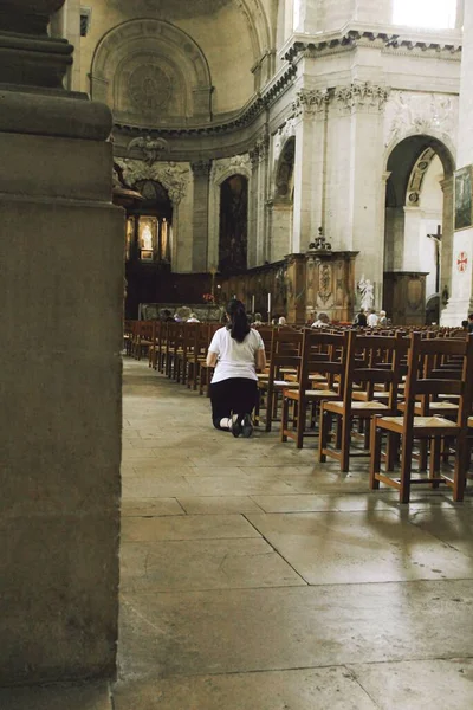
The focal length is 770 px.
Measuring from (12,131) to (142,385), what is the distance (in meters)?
10.9

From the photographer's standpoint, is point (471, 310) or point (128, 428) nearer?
point (128, 428)

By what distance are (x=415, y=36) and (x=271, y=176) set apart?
8.09 metres

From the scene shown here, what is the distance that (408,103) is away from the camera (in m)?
25.7

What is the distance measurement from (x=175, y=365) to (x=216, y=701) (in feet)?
39.8

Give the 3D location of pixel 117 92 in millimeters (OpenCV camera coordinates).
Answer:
(-5743, -12657, 37125)

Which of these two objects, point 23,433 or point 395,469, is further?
point 395,469

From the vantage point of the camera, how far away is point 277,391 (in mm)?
9219

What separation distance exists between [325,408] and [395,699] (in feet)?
13.6

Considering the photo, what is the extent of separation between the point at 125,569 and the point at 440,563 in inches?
58.8

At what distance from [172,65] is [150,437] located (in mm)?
33723

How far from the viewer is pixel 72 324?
235 cm

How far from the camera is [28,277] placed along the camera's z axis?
7.59 feet

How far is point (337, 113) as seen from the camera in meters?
25.5

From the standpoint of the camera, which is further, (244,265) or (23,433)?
(244,265)

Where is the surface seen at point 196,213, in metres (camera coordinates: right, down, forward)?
(-1.93, -6.90, 37.50)

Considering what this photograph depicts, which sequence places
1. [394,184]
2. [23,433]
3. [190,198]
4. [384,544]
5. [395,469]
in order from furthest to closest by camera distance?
[190,198]
[394,184]
[395,469]
[384,544]
[23,433]

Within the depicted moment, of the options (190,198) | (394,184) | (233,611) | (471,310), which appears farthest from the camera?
(190,198)

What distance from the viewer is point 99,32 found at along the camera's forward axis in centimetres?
3609

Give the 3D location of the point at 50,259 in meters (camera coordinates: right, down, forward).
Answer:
(-0.57, -0.29, 2.33)

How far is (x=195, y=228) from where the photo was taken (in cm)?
3766

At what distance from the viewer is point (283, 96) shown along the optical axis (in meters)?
29.0

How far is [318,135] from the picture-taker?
25766 mm
